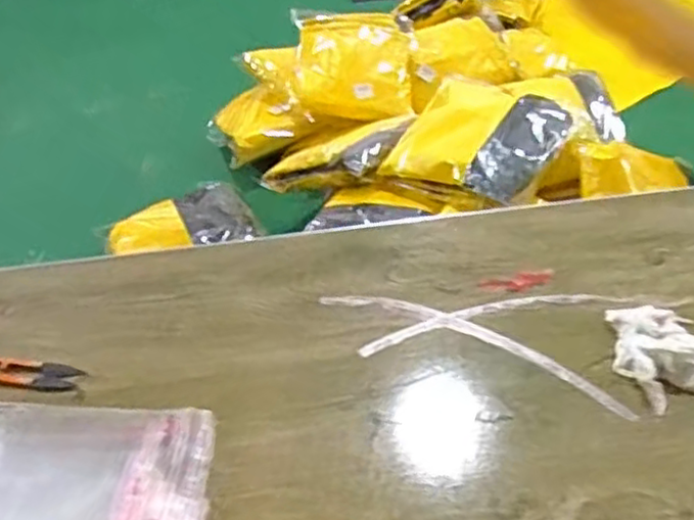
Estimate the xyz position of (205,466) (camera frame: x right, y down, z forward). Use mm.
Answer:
(-103, 151, 540)

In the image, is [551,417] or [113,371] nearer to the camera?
[551,417]

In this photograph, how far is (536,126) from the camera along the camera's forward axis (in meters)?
1.129

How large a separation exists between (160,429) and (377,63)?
3.836ft

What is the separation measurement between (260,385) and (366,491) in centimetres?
13.7

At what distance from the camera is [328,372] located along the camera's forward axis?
1.995 ft

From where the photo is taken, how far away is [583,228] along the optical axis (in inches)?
26.90

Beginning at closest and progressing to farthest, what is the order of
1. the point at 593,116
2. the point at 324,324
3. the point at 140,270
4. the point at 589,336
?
the point at 589,336 < the point at 324,324 < the point at 140,270 < the point at 593,116

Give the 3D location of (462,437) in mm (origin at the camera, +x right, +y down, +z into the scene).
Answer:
(85, 131, 537)

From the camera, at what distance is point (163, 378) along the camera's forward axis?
24.95 inches

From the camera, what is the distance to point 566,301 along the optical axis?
0.625 m

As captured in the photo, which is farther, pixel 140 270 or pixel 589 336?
pixel 140 270

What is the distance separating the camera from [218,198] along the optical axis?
1479 millimetres

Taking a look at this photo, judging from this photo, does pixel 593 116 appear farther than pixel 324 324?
Yes

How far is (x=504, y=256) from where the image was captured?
0.674 m

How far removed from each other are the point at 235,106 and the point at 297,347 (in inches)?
46.38

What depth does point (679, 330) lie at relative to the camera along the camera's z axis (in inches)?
22.51

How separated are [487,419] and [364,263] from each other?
8.09 inches

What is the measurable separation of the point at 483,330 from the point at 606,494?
17.0 cm

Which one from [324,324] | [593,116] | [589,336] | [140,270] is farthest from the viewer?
[593,116]

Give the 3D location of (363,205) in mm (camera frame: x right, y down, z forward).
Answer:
(29, -95, 1270)

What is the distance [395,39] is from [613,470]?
1.306 metres

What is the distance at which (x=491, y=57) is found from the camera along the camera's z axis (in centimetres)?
160.9
